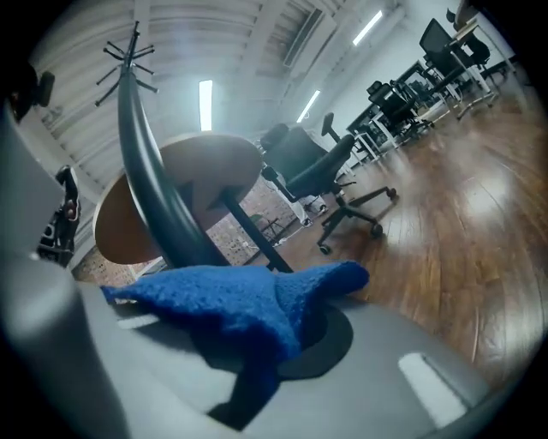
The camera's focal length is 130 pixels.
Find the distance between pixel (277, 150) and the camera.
123.6 centimeters
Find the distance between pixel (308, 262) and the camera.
95.7 centimeters
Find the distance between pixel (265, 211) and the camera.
321.2 centimeters
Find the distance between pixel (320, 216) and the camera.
198.1 centimeters
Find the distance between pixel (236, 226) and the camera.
278.2 centimeters
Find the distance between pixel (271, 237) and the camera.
312.2 centimeters
